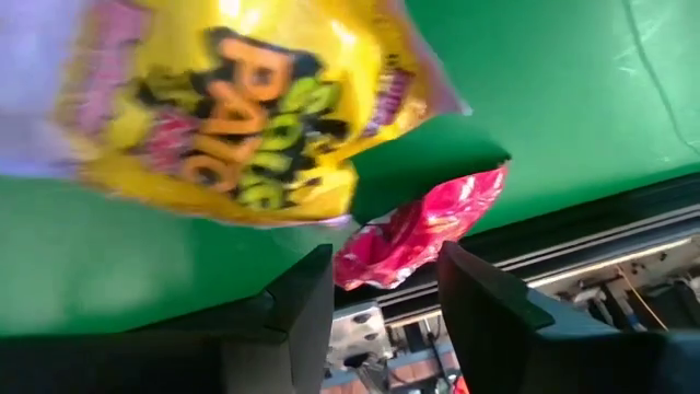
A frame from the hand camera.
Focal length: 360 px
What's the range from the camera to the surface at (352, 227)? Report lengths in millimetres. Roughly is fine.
About 135 mm
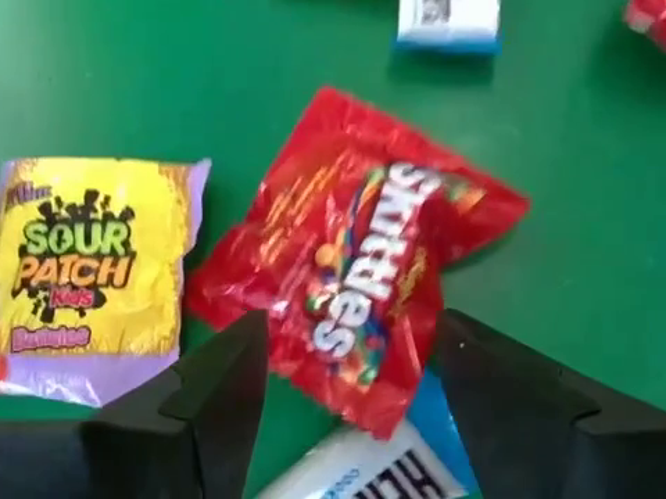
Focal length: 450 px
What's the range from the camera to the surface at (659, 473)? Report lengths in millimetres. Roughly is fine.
About 47 mm
